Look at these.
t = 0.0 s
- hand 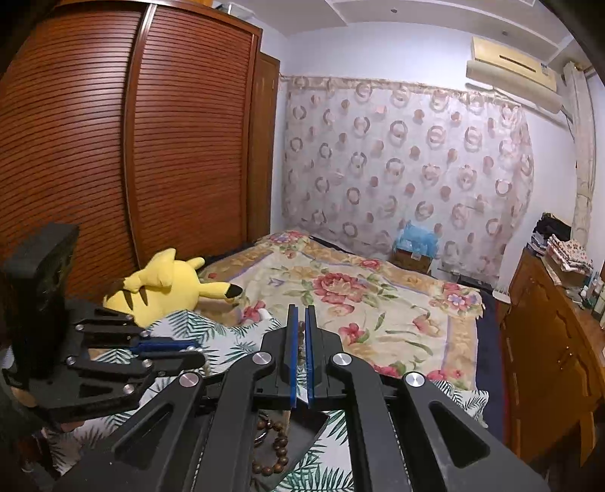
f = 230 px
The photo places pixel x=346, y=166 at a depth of 1.9 metres.
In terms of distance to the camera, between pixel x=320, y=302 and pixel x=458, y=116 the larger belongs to pixel x=458, y=116.
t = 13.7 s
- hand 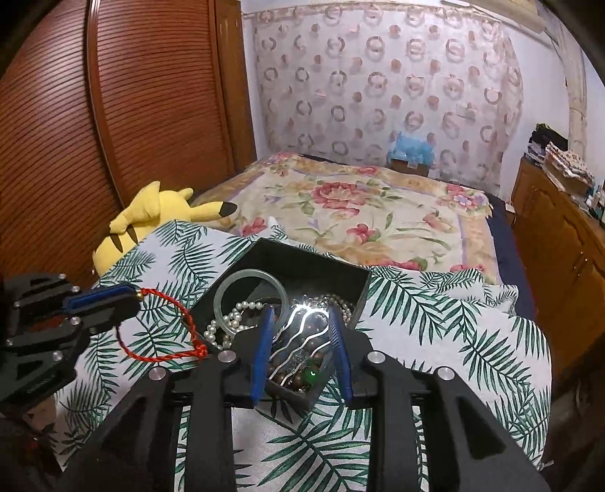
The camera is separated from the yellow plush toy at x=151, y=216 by 0.6 metres.
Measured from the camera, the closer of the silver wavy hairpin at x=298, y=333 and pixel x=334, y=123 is the silver wavy hairpin at x=298, y=333.
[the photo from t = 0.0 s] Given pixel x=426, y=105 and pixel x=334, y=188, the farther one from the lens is pixel x=334, y=188.
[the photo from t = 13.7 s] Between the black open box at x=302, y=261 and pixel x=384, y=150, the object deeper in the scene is pixel x=384, y=150.
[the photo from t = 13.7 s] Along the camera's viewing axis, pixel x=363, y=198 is 1.0 metres out.
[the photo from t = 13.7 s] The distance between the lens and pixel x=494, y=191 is 1.4 metres.
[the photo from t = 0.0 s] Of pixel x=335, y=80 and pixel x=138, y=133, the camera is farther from pixel x=335, y=80.
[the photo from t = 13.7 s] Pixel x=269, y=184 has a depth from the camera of 1.1 metres.
